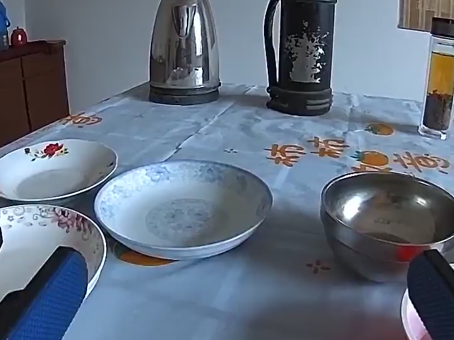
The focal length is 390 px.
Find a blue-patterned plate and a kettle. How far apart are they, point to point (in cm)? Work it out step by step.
Blue-patterned plate: at (173, 210), depth ≈ 40.5 cm
Kettle: at (184, 39), depth ≈ 79.5 cm
Gap in the image plane ≈ 29.1 cm
Depth gap = 79.5 - 40.5 = 39.0 cm
Straight-line distance = √(gap in the image plane² + depth gap²) = √(29.1² + 39.0²) = 48.7 cm
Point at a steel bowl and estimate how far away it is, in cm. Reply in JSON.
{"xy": [380, 218], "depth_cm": 34.8}
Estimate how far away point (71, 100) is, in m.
2.647
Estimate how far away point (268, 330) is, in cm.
25.8
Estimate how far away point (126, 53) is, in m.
2.375
